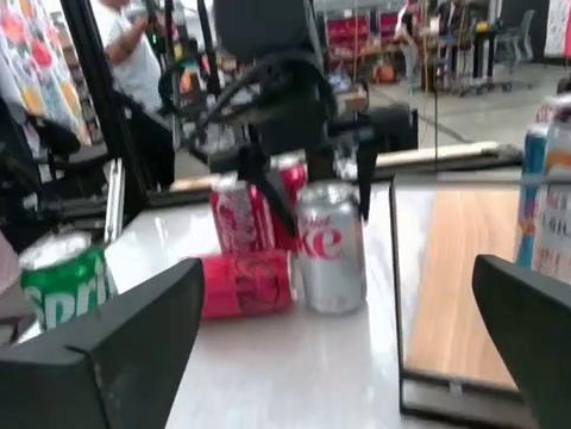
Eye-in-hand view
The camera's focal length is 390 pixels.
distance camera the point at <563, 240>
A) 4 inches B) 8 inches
B) 8 inches
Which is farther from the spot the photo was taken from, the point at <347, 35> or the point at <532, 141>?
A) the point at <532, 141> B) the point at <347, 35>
B) the point at <347, 35>
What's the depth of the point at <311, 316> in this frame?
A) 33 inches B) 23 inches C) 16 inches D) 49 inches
C) 16 inches
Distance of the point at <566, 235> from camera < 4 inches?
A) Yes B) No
B) No
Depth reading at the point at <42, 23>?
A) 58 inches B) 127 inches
B) 127 inches
